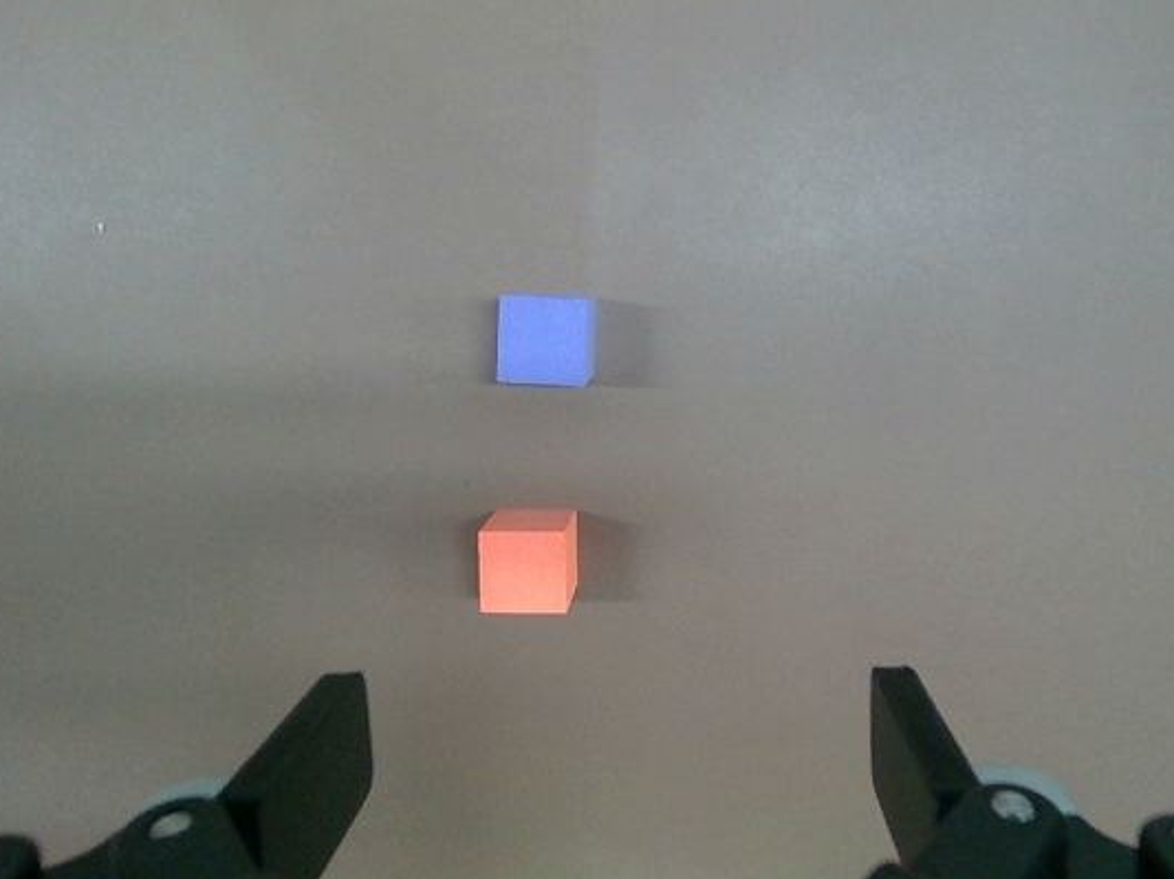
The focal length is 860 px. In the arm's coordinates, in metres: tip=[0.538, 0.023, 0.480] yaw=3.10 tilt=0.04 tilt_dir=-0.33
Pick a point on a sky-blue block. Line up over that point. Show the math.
Sky-blue block: pixel (547, 331)
Where the gripper would land: (683, 386)
Error right in the picture ≈ -0.091 m
Error up in the picture ≈ 0.046 m
Picture right, in the arm's axes = (cos(yaw), sin(yaw)) = (cos(3.10), sin(3.10)) = (-0.999, 0.042)
Picture up, in the arm's axes = (-sin(yaw), cos(yaw)) = (-0.042, -0.999)
Move = error right × picture right + error up × picture up = -0.091 × (-0.999, 0.042) + 0.046 × (-0.042, -0.999) = (0.089, -0.050) m
Goal = tip + move = (0.538, 0.023) + (0.089, -0.050) = (0.627, -0.027) m
Length of the move = √(0.089² + (-0.050)²) = 0.102 m
Lined up before the move (within 0.02 m)? 0.102 ≥ 0.02, so no
